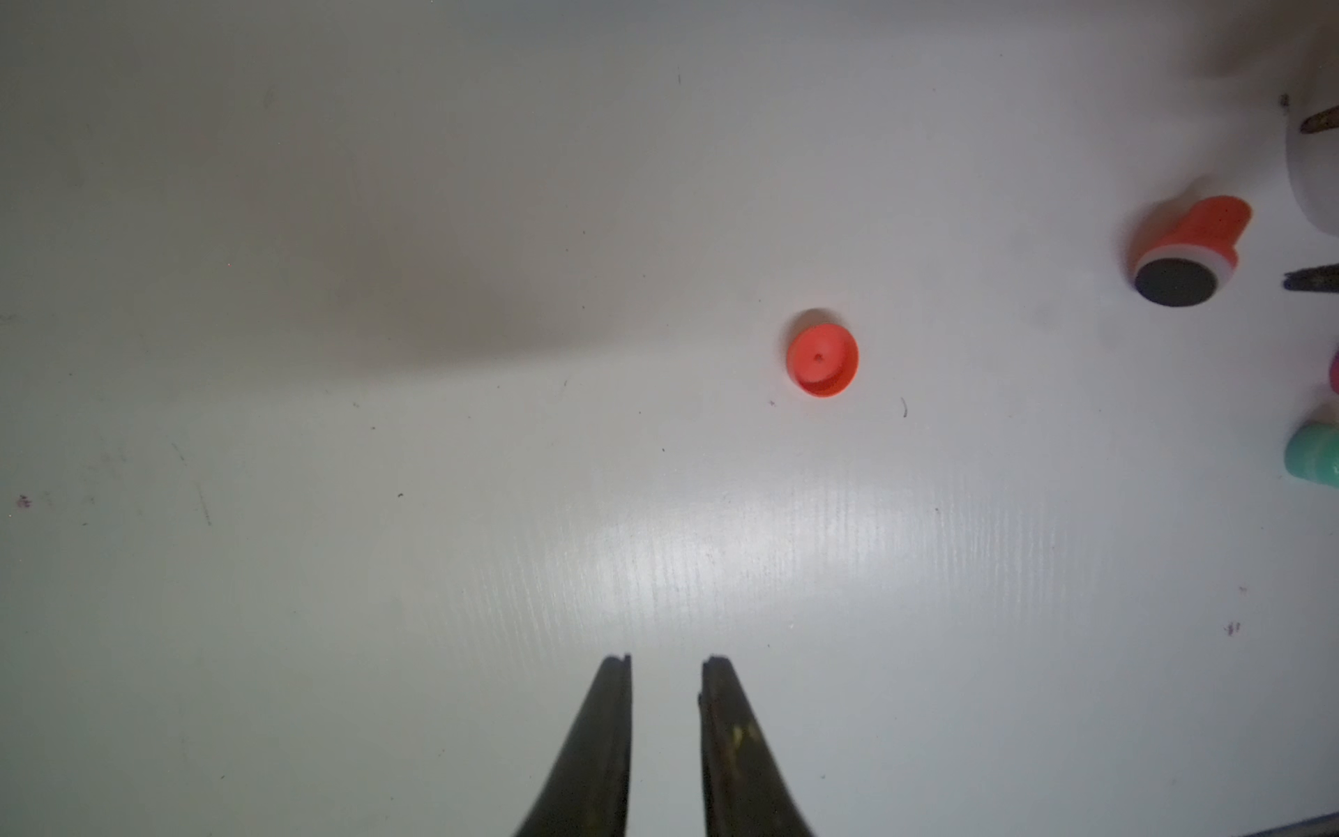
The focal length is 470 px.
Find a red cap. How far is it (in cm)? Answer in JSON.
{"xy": [825, 353], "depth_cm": 18.2}
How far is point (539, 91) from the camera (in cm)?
15.6
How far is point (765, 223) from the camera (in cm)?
17.2
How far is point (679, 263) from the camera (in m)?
0.17
